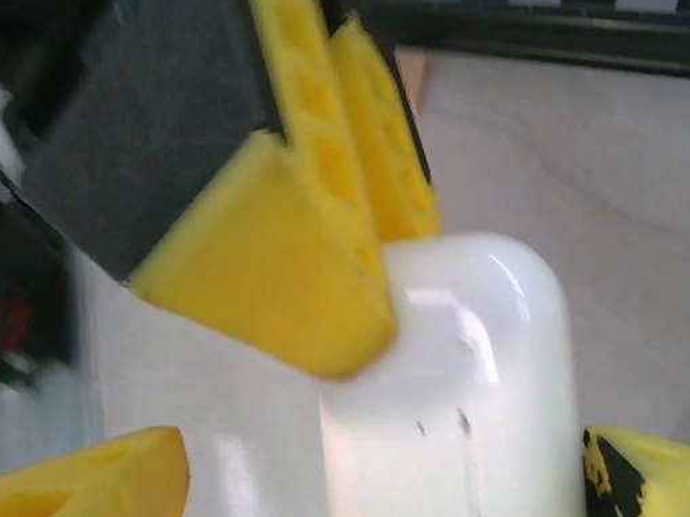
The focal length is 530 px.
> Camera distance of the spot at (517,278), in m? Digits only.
0.080
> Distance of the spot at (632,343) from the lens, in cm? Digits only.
29.1
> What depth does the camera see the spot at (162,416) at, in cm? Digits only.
35.0
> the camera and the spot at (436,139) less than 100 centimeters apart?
yes
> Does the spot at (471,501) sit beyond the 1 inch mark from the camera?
yes
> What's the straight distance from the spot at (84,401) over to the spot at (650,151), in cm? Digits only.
42.4
